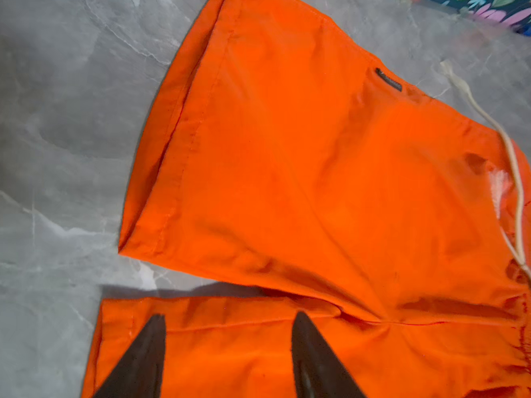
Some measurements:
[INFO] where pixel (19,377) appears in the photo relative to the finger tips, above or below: below
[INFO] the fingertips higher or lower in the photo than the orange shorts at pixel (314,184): lower
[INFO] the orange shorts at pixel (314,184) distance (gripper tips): 199 millimetres
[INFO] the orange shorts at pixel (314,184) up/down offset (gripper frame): down by 41 millimetres
